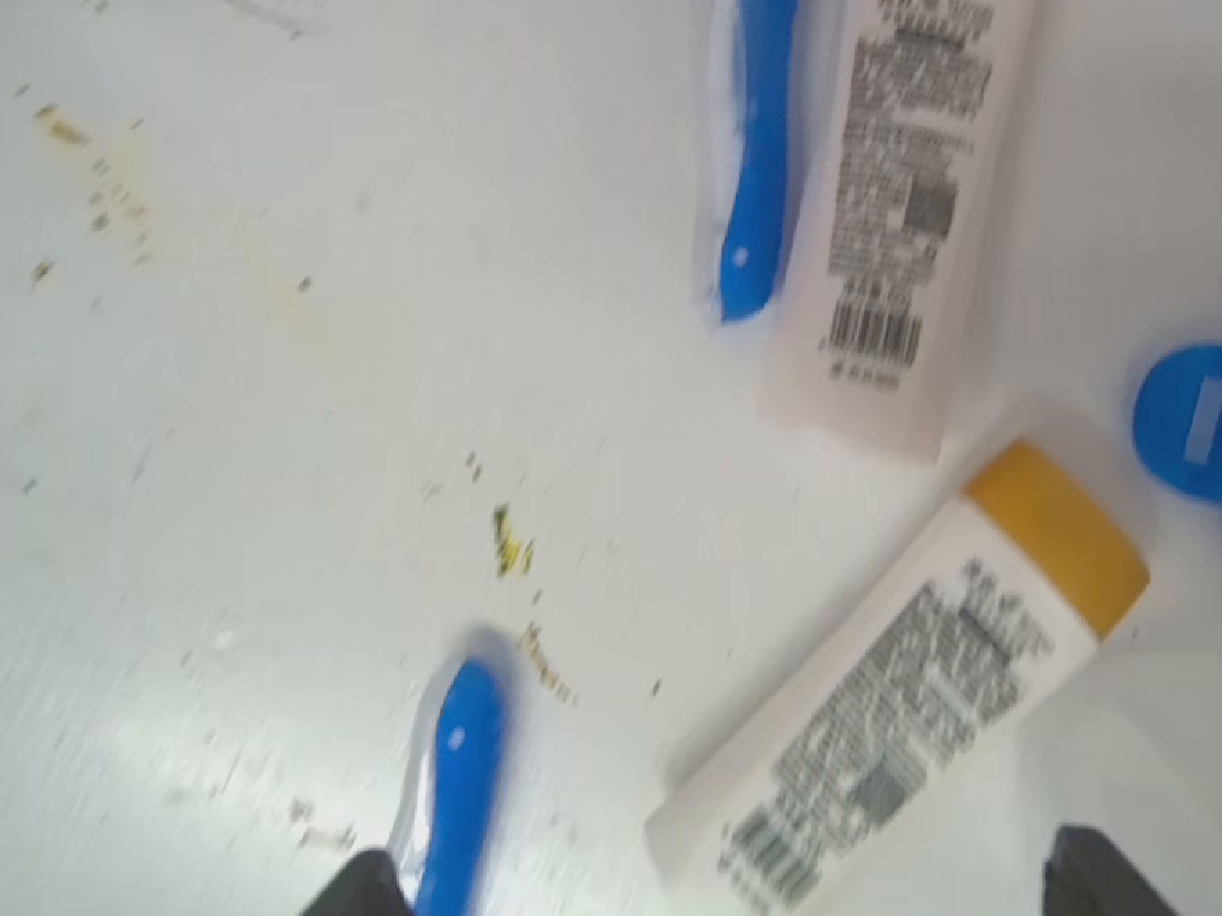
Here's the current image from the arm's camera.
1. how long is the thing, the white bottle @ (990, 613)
12.0 cm.
